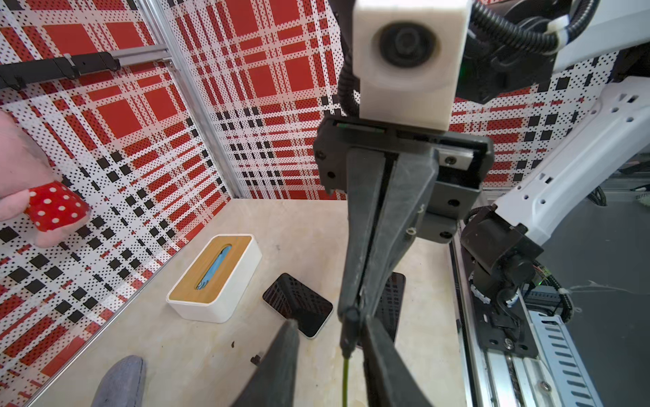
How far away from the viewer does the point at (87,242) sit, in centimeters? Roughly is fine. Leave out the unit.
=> 52
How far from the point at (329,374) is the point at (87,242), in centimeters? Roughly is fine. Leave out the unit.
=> 60
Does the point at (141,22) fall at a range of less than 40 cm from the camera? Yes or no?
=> no
